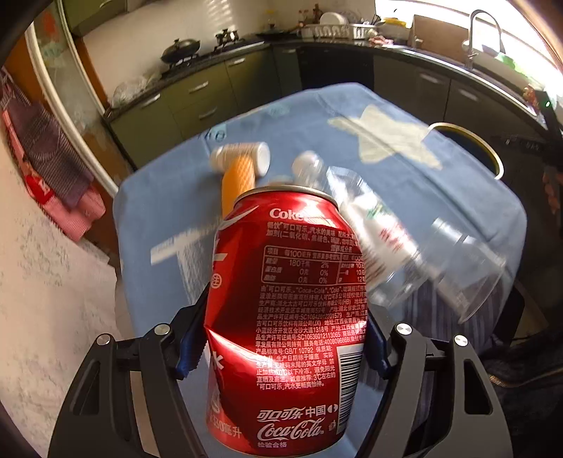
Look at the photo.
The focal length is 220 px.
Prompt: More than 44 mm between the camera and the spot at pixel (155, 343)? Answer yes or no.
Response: Yes.

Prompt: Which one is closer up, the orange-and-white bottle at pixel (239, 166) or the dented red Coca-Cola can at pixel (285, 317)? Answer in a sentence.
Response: That's the dented red Coca-Cola can.

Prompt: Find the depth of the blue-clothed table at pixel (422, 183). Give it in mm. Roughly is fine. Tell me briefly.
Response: About 256 mm from the camera.

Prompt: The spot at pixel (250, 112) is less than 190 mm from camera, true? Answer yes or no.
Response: No.

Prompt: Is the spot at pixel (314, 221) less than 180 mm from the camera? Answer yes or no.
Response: Yes.

